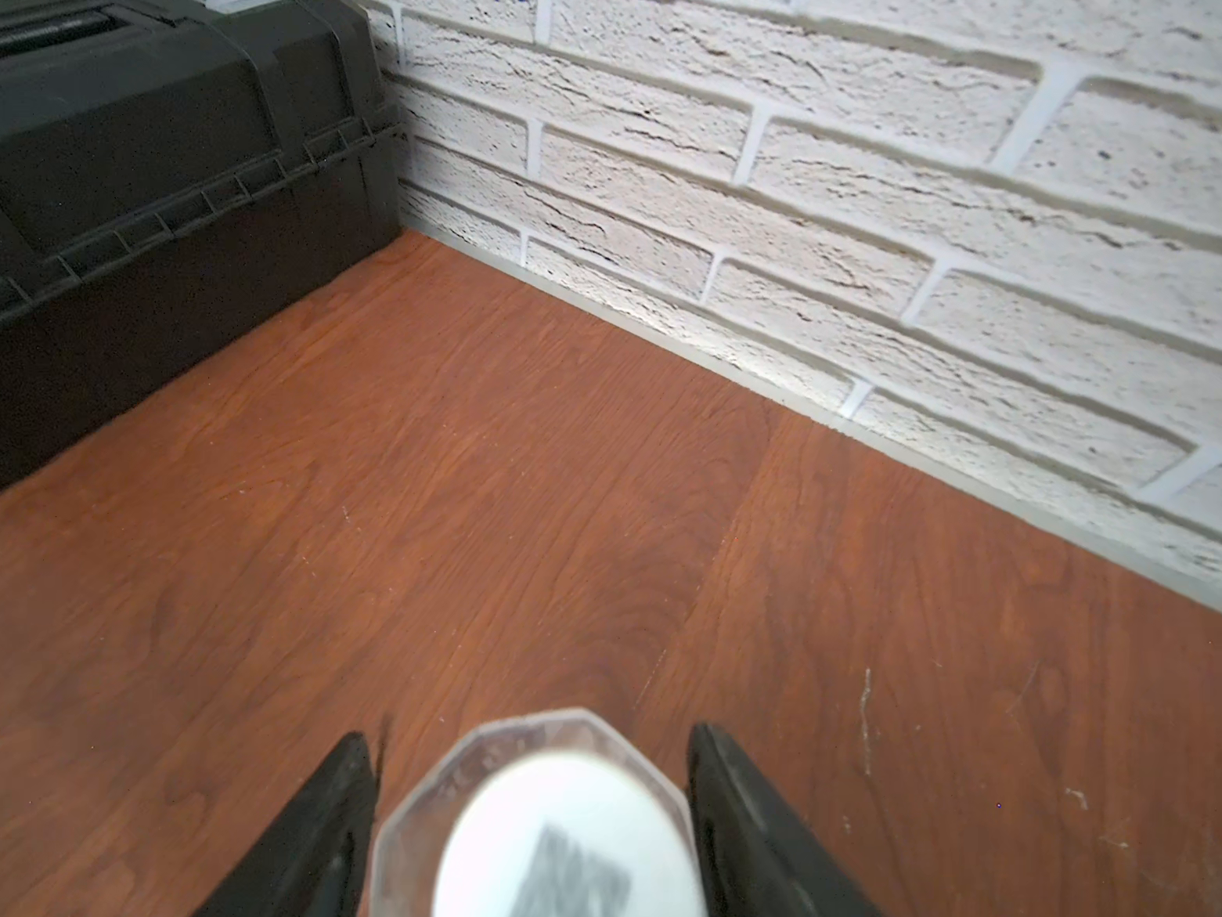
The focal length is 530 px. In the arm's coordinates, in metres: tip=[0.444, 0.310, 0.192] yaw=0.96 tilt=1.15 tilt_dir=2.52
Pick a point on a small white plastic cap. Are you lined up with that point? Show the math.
Small white plastic cap: pixel (568, 847)
Spot straight below the gripper: (539, 762)
Gap right in the picture: about 0.003 m
Gap up in the picture: about -0.014 m
Picture right, in the arm's axes = (cos(yaw), sin(yaw)) = (cos(0.96), sin(0.96)) = (0.574, 0.819)
Picture up, in the arm's axes = (-sin(yaw), cos(yaw)) = (-0.819, 0.574)
Move = gap right * picture right + gap up * picture up = 0.003 * (0.574, 0.819) + (-0.014) * (-0.819, 0.574) = (0.013, -0.006) m
Goal = tip + move = (0.444, 0.310) + (0.013, -0.006) = (0.457, 0.304) m
Length of the move = sqrt(0.013^2 + (-0.006)^2) = 0.014 m
Lined up (within 0.02 m)? 0.014 < 0.02, so yes
